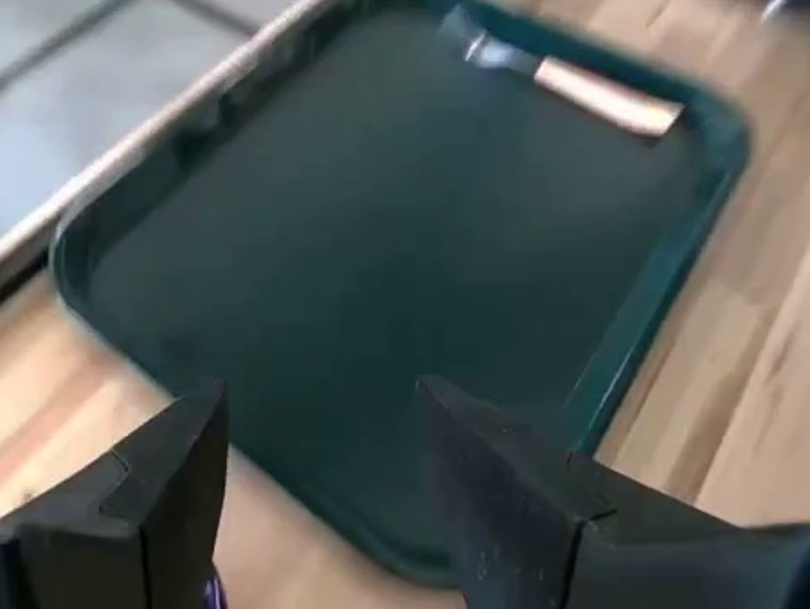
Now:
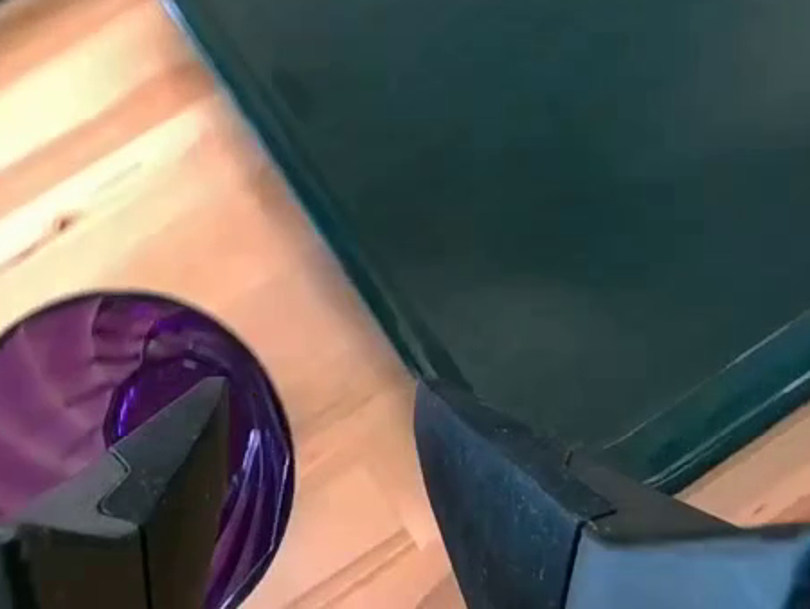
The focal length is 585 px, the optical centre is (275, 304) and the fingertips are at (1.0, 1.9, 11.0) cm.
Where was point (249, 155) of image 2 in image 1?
[158, 401]
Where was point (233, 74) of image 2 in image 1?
[131, 349]
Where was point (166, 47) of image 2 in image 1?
[79, 348]
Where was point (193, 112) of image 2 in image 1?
[110, 384]
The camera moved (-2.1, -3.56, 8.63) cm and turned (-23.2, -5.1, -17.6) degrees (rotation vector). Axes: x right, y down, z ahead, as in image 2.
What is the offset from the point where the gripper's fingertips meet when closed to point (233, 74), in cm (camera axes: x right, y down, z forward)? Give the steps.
Match in image 1: (131, 349)
Lens distortion: small
Without the rotation = (131, 349) rotated by (23.2, 5.1, 17.6) degrees = (208, 69)
Parallax in x = 208 - 233 = -25 px
Pixels from centre = 208 - 275 = -67 px
Depth = (focal length * move right - pixels from centre * move ahead) / parallax = (585 * (-2.1) - (-67) * 8.63) / (-25) = (-1228.5 - (-578.21)) / (-25) = -650.29 / (-25) = 26.0 cm
Right of the camera = (x - centre x) * depth / focal length = (233 - 275) * 26.0 / 585 = -1.9 cm
Down from the camera = (y - centre y) * depth / focal length = (74 - 304) * 26.0 / 585 = -10.2 cm
Offset = (right, down, depth) - fingertips = (-1.9, -10.2, 26.0) - (1.0, 1.9, 11.0) = (-2.9, -12.1, 15.0) cm
If I closed now, would that point be between the fingertips? no
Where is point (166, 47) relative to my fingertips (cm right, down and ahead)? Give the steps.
Match in image 1: (79, 348)
Lens distortion: small
Without the rotation = (79, 348) rotated by (23.2, 5.1, 17.6) degrees = (157, 51)
Parallax in x = 157 - 166 = -9 px, too small to triangulate
Depth by eye: about 27.8 cm
Right of the camera = (x - centre x) * depth / focal length = (166 - 275) * 27.8 / 585 = -5.2 cm
Down from the camera = (y - centre y) * depth / focal length = (47 - 304) * 27.8 / 585 = -12.2 cm
Offset = (right, down, depth) - fingertips = (-5.2, -12.2, 27.8) - (1.0, 1.9, 11.0) = (-6.2, -14.1, 16.8) cm
If I closed now, would that point be between the fingertips? no
